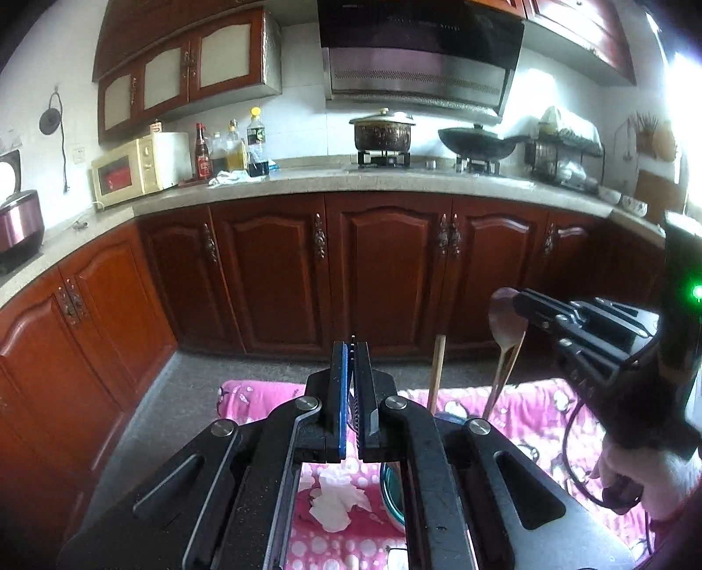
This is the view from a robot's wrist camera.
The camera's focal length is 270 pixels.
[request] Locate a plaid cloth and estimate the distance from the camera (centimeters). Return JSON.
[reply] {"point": null, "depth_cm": null}
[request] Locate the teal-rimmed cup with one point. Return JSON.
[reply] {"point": [392, 491]}
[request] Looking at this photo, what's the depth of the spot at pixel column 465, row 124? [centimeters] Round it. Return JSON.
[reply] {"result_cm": 110}
